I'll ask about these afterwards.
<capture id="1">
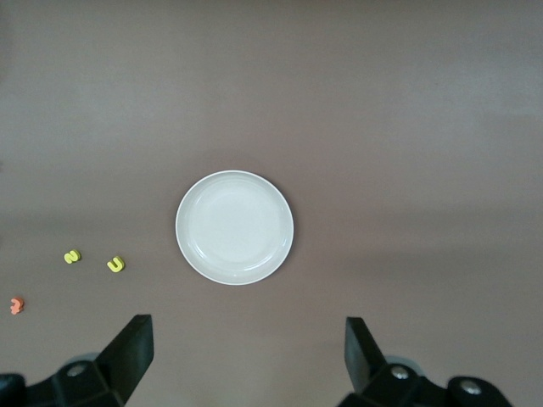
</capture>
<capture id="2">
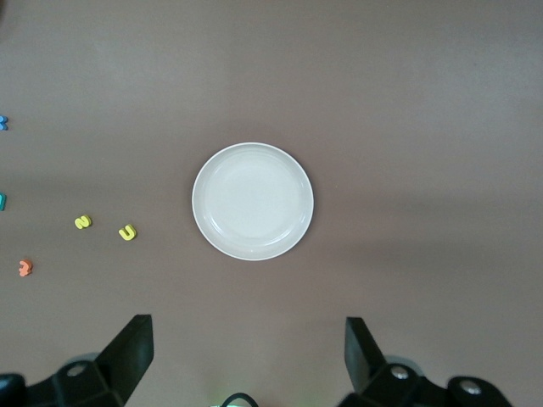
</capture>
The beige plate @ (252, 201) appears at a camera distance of 21.9 inches.
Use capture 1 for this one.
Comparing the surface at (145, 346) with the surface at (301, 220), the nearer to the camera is the surface at (145, 346).
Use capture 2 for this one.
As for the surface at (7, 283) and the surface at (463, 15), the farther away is the surface at (7, 283).
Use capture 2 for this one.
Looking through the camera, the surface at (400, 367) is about 4.2 inches away.
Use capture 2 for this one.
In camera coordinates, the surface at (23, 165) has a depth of 22.0 inches.
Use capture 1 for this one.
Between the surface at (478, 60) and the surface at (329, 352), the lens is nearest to the surface at (478, 60).
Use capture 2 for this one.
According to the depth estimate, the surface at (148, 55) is 20.0 inches from the camera.
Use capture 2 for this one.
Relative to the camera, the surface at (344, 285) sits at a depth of 23.3 inches.
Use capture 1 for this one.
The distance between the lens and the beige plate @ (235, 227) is 22.5 inches.
